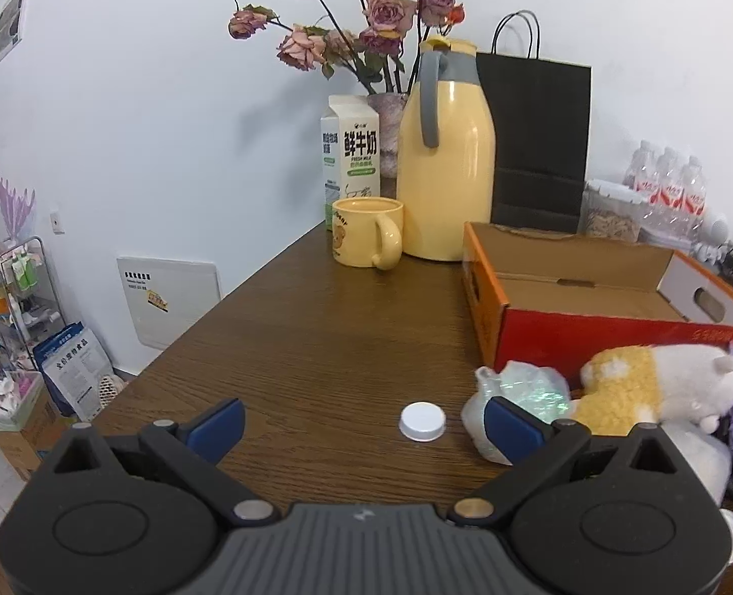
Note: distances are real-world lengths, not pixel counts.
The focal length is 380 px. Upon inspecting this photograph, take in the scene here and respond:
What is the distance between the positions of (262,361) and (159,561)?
27.4 centimetres

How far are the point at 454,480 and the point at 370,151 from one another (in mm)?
501

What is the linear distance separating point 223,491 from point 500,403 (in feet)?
0.320

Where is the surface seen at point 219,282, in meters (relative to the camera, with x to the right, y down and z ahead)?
(-0.397, -0.041, 0.963)

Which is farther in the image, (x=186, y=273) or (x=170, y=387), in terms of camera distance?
(x=186, y=273)

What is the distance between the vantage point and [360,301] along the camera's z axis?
408 millimetres

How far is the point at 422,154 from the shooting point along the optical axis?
45.8 cm

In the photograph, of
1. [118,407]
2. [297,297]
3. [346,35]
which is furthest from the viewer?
[346,35]

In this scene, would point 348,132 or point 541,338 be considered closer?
point 541,338

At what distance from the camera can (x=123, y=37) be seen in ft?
2.309

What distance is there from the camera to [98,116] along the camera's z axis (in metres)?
0.832

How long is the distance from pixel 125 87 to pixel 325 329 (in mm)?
984

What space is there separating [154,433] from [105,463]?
19 mm

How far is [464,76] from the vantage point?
0.424 m

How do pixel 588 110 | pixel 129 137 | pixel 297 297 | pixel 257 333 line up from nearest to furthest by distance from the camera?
pixel 257 333 → pixel 297 297 → pixel 588 110 → pixel 129 137

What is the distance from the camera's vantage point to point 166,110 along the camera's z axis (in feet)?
2.561

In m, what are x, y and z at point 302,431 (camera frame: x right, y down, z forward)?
(-0.043, 0.089, 0.237)

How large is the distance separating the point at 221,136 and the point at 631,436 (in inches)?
36.08

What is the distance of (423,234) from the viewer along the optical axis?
50.1 centimetres

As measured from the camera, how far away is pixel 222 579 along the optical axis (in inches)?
1.54

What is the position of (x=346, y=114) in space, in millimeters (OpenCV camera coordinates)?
(-30, -282, 530)

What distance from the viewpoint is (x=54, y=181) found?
984mm

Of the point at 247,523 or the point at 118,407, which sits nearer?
the point at 247,523
